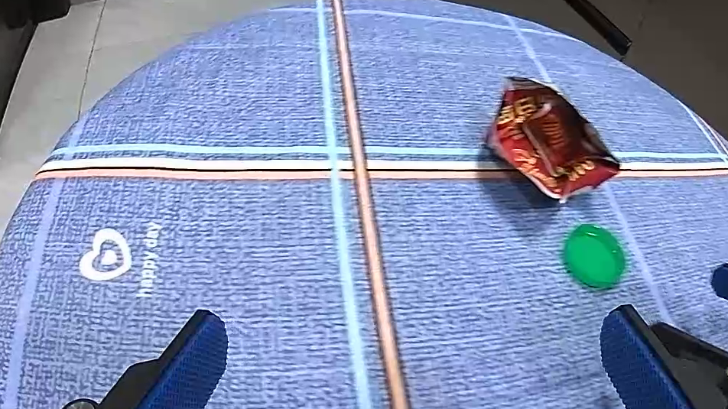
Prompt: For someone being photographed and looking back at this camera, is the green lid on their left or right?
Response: left

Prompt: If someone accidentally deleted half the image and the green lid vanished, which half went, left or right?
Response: right

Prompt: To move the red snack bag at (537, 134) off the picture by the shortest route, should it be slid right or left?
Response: right

